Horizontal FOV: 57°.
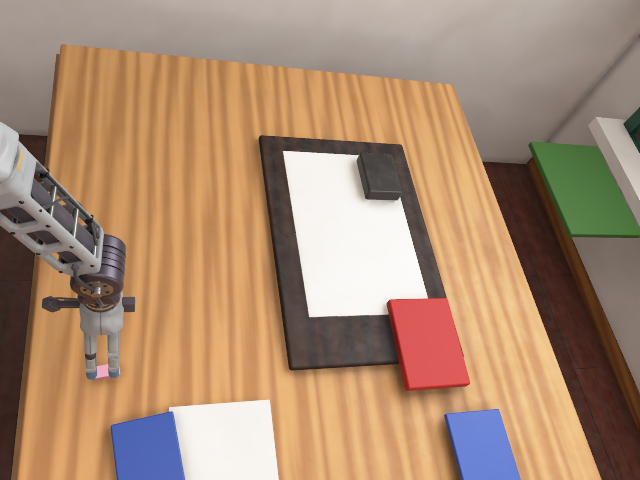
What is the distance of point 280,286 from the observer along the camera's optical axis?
4.565ft

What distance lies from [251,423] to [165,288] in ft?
1.184

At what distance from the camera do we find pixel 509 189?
291.1 cm

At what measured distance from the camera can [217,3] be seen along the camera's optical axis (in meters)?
1.954

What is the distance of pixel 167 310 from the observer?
1.305m

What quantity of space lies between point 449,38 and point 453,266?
1072 millimetres

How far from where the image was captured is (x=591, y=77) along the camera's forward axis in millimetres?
2555

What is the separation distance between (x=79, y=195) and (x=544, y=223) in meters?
2.209

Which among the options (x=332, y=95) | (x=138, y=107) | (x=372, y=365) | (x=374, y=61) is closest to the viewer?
(x=372, y=365)

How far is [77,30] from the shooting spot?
1.959m

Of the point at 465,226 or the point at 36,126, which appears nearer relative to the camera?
the point at 465,226

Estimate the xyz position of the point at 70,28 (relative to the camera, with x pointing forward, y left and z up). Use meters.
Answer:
(1.949, 0.830, 0.704)

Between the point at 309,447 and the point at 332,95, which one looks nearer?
the point at 309,447

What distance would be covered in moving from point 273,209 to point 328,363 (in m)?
0.425

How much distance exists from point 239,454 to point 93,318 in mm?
434

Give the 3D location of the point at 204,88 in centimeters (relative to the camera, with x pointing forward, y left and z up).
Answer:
(169.6, 33.5, 43.9)

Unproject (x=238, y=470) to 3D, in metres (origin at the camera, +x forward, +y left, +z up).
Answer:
(1.161, 0.162, -0.457)

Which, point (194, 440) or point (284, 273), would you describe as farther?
point (284, 273)

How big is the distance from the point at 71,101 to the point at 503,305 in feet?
4.155

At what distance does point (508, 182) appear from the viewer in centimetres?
293.6

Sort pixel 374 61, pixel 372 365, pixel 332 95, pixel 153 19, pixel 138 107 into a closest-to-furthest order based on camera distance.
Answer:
pixel 372 365, pixel 138 107, pixel 332 95, pixel 153 19, pixel 374 61

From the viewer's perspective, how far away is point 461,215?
5.581 ft

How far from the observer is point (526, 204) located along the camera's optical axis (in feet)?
9.468
